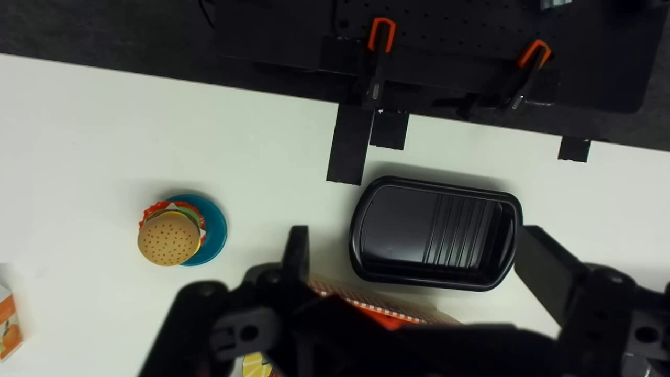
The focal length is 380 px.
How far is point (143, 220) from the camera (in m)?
0.477
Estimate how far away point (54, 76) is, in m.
0.456
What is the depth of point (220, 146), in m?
0.503
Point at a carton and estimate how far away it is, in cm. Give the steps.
Pixel: (9, 325)
Endpoints: (11, 292), (11, 354)
Size in pixels = 354 - 292 = 62 px
Physical size ~ 7.8 cm
Depth = focal length * physical size / size in pixels = 380 * 7.8 / 62 = 47.8 cm
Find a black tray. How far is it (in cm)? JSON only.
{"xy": [397, 225], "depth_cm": 56.1}
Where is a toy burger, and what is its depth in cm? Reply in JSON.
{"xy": [168, 238], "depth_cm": 45.1}
